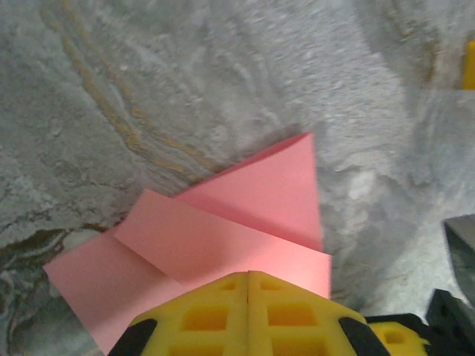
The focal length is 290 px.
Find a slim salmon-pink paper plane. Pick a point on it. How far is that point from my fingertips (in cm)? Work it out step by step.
Where the fingertips would meet: pixel (245, 287), depth ≈ 9.3 cm
Slim salmon-pink paper plane: pixel (248, 219), depth ≈ 11.0 cm
Forward = object depth − fingertip depth = 11.0 − 9.3 = 1.7 cm
Right of the fingertips ≈ 0.1 cm
Down from the fingertips ≈ -2.0 cm
Total distance = √(forward² + right² + down²) = √(1.7² + 0.1² + (-2.0)²) = 2.6 cm
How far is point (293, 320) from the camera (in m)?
0.072
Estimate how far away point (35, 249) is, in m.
0.072
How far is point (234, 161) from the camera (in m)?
0.102
